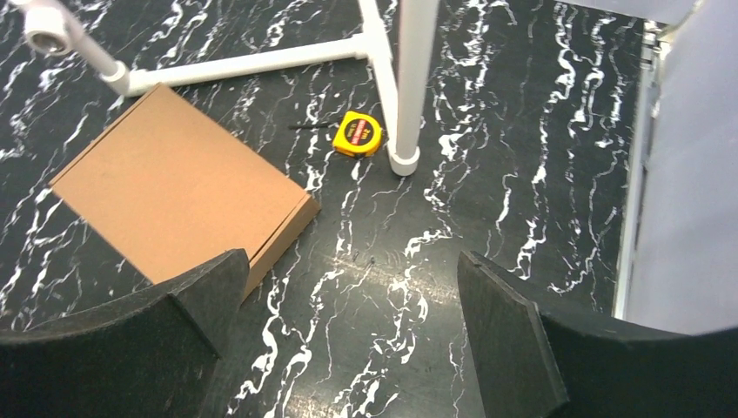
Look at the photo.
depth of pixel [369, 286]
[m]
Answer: around 0.46 m
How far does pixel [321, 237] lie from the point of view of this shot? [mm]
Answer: around 479 mm
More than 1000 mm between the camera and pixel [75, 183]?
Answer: nope
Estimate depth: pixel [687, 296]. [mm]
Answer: around 383 mm
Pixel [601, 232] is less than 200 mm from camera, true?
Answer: nope
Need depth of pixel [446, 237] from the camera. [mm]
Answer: around 474 mm
